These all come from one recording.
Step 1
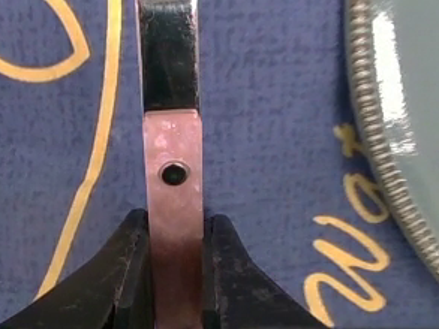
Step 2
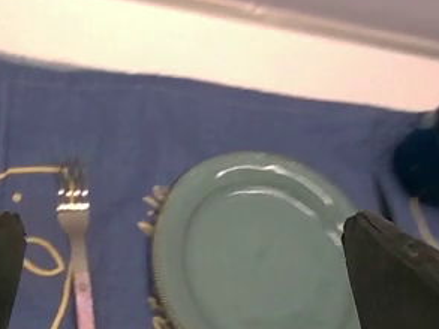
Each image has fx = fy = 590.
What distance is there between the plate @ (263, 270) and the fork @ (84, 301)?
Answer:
roughly 15.6cm
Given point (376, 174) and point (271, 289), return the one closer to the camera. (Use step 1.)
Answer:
point (271, 289)
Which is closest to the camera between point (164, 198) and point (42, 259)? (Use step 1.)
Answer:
point (164, 198)
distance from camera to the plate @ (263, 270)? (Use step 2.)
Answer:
roughly 50.9cm
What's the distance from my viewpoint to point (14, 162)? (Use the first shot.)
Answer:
roughly 16.3cm
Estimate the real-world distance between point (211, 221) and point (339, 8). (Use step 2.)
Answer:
roughly 35.0cm
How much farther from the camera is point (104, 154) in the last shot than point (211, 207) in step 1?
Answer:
33.9cm
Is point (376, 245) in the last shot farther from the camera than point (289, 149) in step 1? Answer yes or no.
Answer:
no
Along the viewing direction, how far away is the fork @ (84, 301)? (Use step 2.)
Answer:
roughly 44.0cm
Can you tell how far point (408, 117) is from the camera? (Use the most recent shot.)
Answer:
roughly 66.2cm
